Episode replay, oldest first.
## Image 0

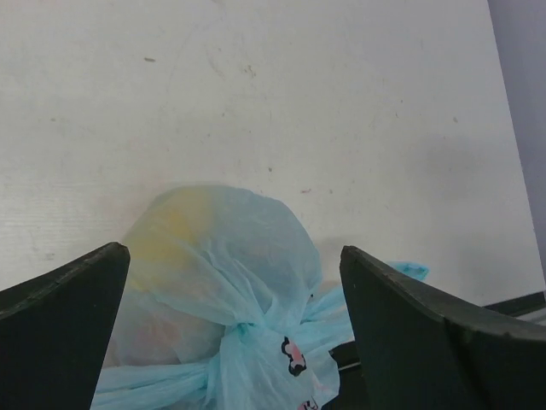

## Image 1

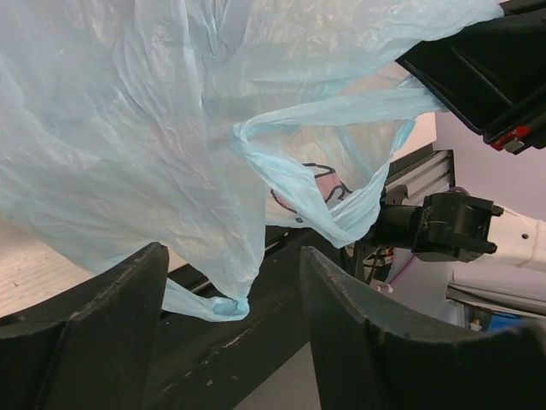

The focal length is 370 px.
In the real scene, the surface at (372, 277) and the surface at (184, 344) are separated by 32.8 cm, point to point.
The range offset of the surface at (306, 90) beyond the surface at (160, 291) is 5.4 cm.
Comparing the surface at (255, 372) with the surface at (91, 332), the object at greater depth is the surface at (255, 372).
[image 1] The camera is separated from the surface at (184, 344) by 33.3 cm.
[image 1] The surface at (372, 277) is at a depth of 56.6 cm.
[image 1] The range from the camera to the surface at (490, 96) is 21.8 cm.
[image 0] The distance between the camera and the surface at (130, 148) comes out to 37.2 cm.
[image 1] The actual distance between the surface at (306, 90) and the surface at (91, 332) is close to 15.2 cm.
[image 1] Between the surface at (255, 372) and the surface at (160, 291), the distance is 30.7 cm.
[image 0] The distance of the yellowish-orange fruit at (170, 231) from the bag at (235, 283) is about 7.2 cm.
